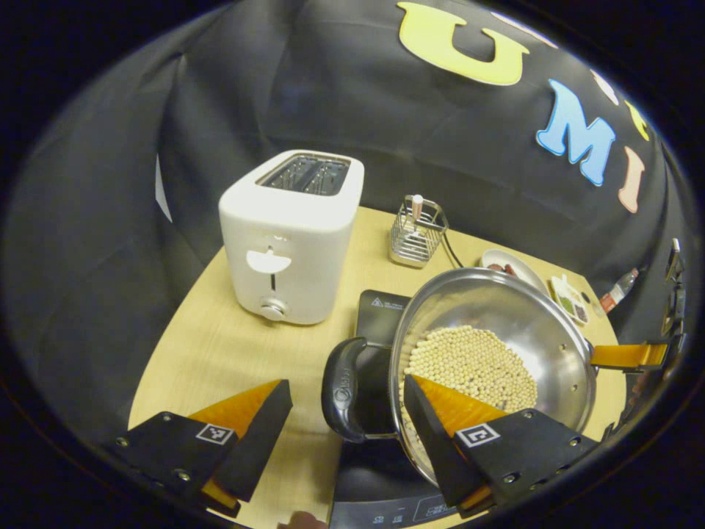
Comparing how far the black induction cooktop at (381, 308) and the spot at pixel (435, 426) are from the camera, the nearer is the spot at pixel (435, 426).
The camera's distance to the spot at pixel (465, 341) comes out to 9.3 in.
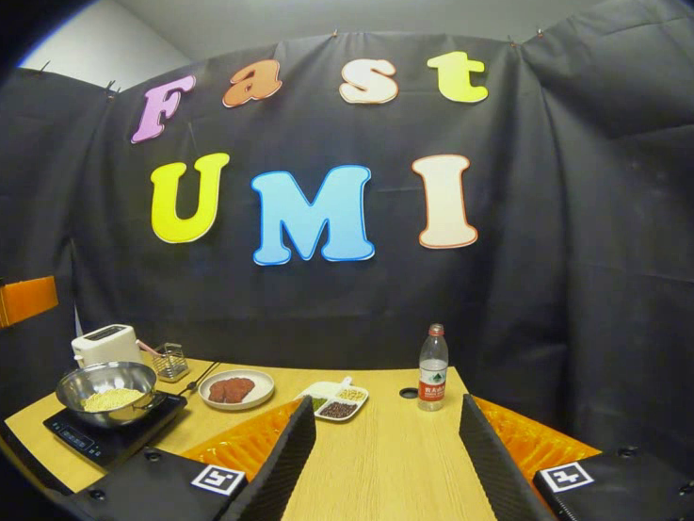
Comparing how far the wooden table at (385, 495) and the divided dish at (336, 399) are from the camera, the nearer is the wooden table.
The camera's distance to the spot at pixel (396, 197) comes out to 32.1 in.
